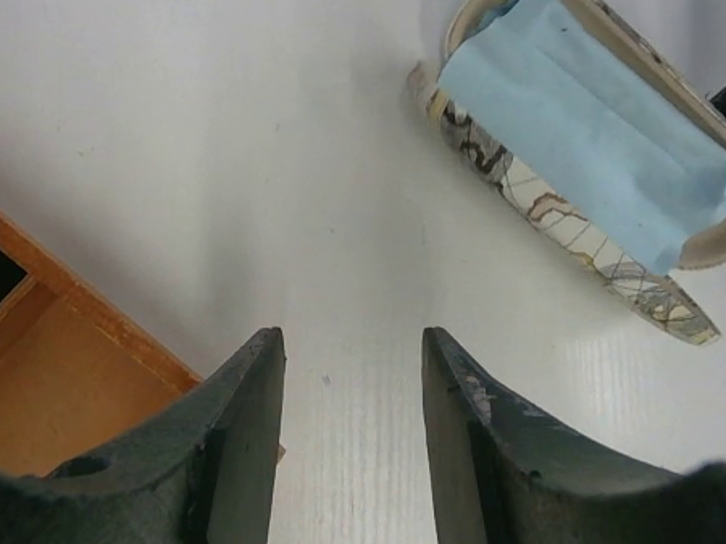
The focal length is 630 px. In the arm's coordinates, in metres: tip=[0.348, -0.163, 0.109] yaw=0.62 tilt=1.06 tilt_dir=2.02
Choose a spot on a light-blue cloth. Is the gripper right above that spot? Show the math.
Light-blue cloth: at (541, 84)
Going straight down, the gripper lands at: (282, 349)
Gap right in the picture ≈ 0.075 m
Gap up in the picture ≈ 0.086 m
Picture right, in the arm's axes = (cos(yaw), sin(yaw)) = (cos(0.62), sin(0.62)) = (0.814, 0.581)
Picture up, in the arm's axes = (-sin(yaw), cos(yaw)) = (-0.581, 0.814)
Move = gap right · picture right + gap up · picture up = 0.075 · (0.814, 0.581) + 0.086 · (-0.581, 0.814) = (0.011, 0.114) m
Goal = tip + move = (0.348, -0.163) + (0.011, 0.114) = (0.359, -0.049) m
Distance to move = √(0.011² + 0.114²) = 0.115 m
Lined up (within 0.02 m)? 0.115 ≥ 0.02, so no
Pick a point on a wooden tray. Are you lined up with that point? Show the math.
Wooden tray: at (54, 375)
Going straight down, the gripper lands at: (282, 349)
Gap right in the picture ≈ -0.080 m
Gap up in the picture ≈ -0.008 m
Picture right, in the arm's axes = (cos(yaw), sin(yaw)) = (cos(0.62), sin(0.62)) = (0.814, 0.581)
Picture up, in the arm's axes = (-sin(yaw), cos(yaw)) = (-0.581, 0.814)
Move = gap right · picture right + gap up · picture up = -0.080 · (0.814, 0.581) + (-0.008) · (-0.581, 0.814) = (-0.060, -0.053) m
Goal = tip + move = (0.348, -0.163) + (-0.060, -0.053) = (0.288, -0.216) m
Distance to move = √((-0.060)² + (-0.053)²) = 0.080 m
Lined up (within 0.02 m)? 0.080 ≥ 0.02, so no
